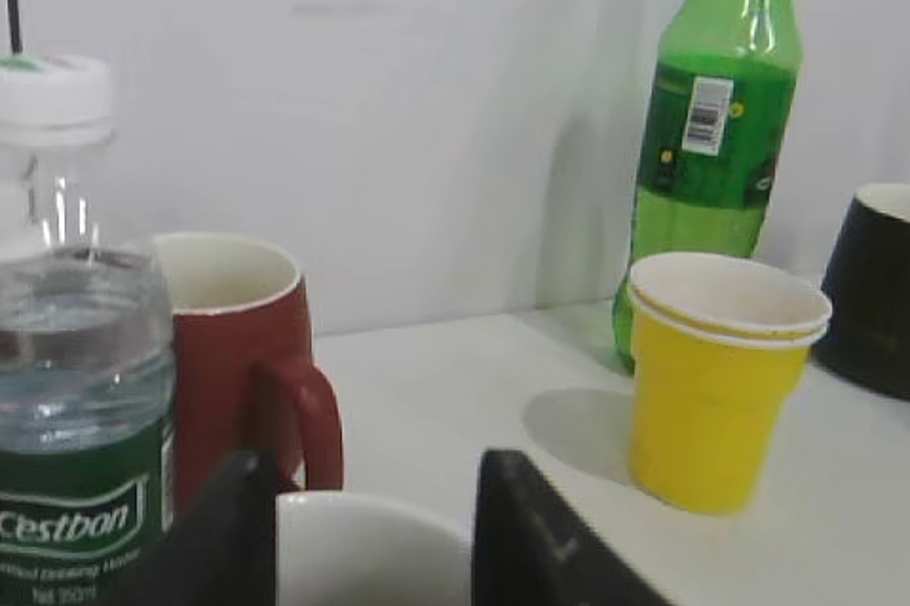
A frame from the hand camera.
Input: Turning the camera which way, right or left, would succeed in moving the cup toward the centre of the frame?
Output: Right
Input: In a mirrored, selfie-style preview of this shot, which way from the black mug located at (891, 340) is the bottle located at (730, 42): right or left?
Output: Right
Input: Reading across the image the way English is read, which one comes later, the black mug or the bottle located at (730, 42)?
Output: The black mug
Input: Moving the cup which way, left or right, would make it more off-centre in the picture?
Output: Right
